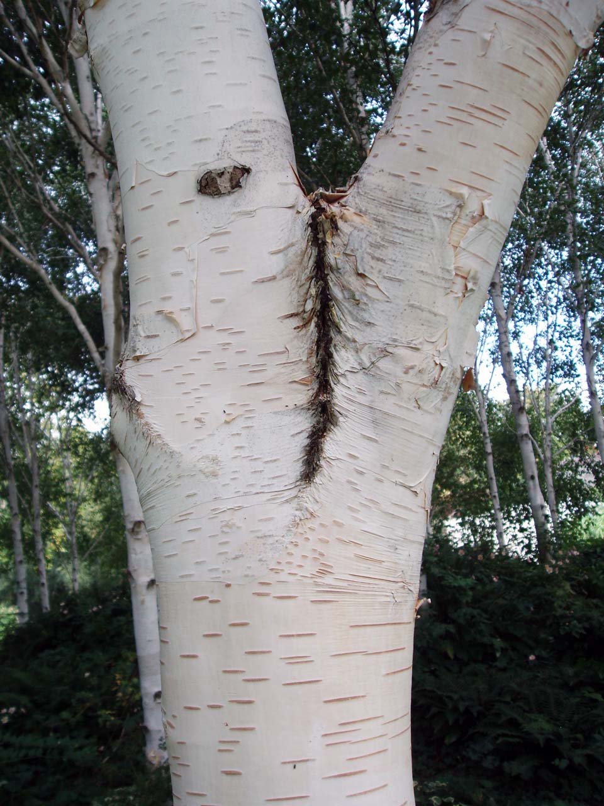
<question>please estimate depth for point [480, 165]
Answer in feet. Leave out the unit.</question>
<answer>4.1</answer>
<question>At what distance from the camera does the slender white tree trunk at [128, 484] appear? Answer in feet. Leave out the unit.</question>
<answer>10.2</answer>
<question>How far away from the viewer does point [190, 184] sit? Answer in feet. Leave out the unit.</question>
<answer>4.1</answer>
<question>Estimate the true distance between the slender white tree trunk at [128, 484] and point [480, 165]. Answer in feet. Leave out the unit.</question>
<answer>7.3</answer>
